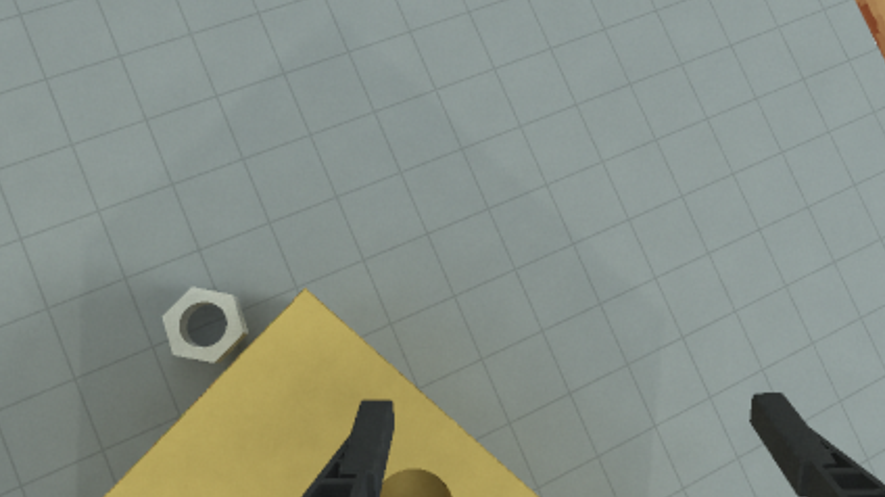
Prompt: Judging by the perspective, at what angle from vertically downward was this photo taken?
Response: Approximately 10°.

